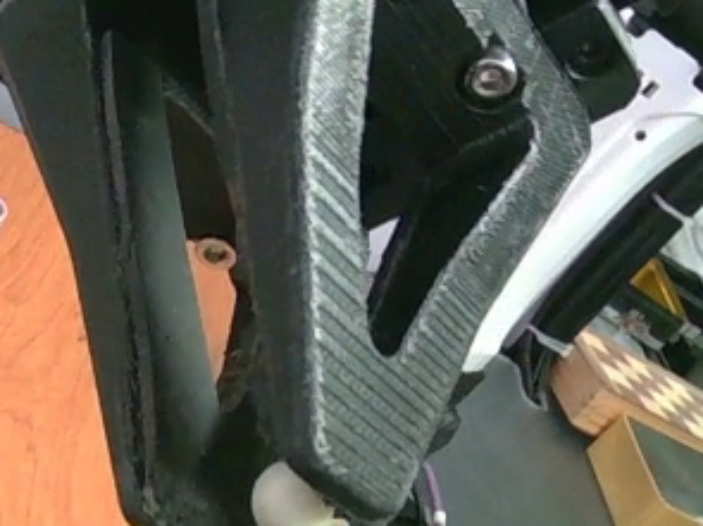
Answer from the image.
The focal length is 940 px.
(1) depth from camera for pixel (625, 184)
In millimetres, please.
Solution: About 491 mm
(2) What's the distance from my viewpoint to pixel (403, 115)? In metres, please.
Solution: About 0.124 m
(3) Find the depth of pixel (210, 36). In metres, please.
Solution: About 0.099 m
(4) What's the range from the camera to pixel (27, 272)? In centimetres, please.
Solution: About 59.7 cm
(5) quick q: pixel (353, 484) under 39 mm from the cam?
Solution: No
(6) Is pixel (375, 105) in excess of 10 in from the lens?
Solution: No
